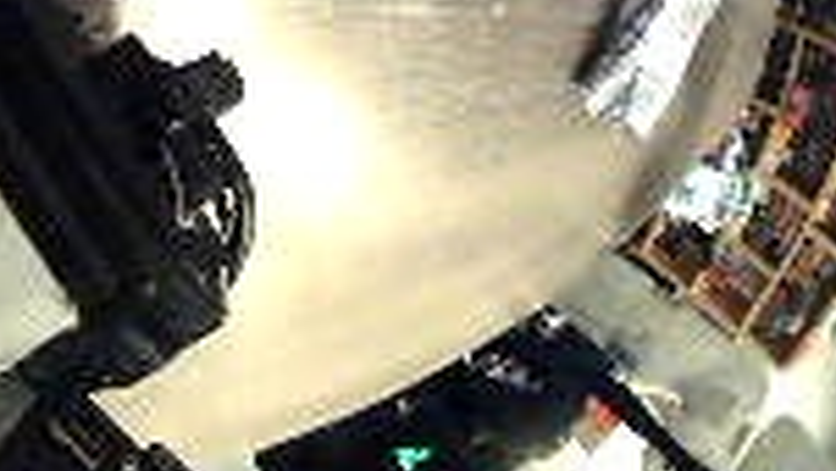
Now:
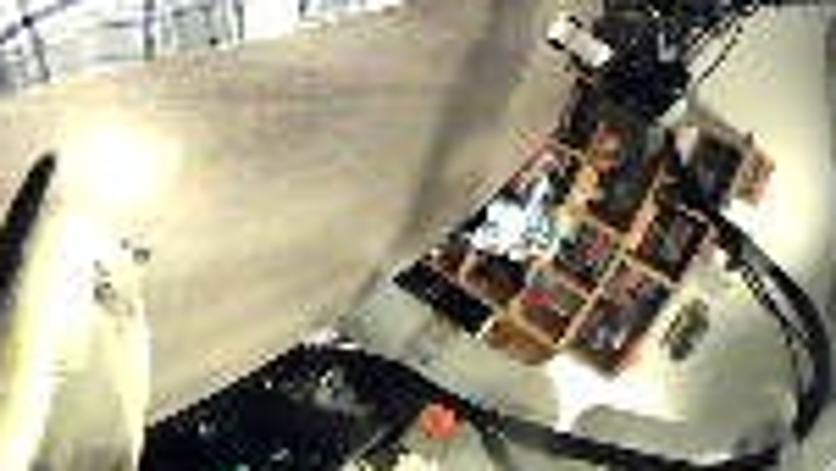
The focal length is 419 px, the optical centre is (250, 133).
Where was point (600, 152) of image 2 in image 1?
[791, 105]
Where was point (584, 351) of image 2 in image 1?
[760, 339]
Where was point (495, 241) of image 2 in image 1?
[688, 209]
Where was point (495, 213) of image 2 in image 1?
[695, 177]
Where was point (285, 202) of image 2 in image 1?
[561, 143]
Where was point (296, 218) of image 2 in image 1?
[566, 165]
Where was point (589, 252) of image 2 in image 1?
[778, 223]
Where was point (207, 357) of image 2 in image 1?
[452, 330]
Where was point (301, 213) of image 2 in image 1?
[572, 158]
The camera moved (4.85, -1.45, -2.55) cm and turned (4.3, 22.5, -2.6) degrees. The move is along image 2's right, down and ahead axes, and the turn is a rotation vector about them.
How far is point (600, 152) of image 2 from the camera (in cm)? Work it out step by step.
In image 1: (791, 105)
Lens distortion: too large to triangulate
Depth: about 172.4 cm
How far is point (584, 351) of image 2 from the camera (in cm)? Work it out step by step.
In image 1: (760, 339)
Lens distortion: too large to triangulate
Depth: about 180.3 cm
